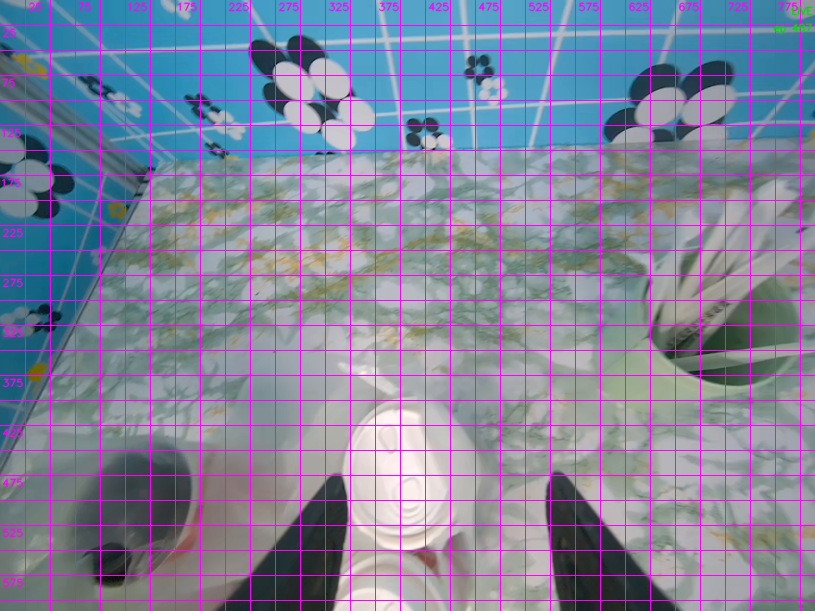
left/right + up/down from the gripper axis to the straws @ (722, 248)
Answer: right: 21.2 centimetres and up: 0.5 centimetres
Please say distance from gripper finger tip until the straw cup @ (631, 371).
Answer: about 27.0 centimetres
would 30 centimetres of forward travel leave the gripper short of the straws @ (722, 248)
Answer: no
